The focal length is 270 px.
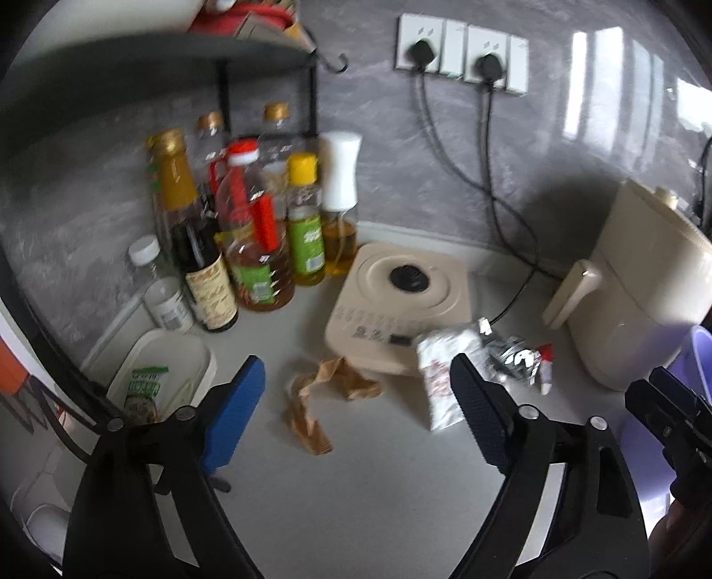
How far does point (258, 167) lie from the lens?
0.27 meters

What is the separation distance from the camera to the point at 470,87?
0.884ft

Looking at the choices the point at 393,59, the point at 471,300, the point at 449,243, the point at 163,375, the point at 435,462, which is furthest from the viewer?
the point at 449,243

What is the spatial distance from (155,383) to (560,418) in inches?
18.16

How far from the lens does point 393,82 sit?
0.958 ft

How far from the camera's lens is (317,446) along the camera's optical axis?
0.723 ft

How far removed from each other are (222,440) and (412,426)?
0.725ft

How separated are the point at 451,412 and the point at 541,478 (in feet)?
0.73

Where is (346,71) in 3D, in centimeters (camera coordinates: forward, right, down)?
(29.3, -1.2, -29.6)

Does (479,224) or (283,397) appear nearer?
(283,397)

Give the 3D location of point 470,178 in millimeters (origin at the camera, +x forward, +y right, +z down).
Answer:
(353, 168, -156)

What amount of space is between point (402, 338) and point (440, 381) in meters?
0.07

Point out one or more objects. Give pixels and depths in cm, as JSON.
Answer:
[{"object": "bottles", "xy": [254, 250], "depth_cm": 30.2}]

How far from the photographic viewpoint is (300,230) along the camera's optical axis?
0.34 m

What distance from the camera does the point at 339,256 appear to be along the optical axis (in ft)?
1.33

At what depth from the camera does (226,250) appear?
0.30 meters

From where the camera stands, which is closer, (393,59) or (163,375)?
(163,375)

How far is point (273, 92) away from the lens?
12.67 inches
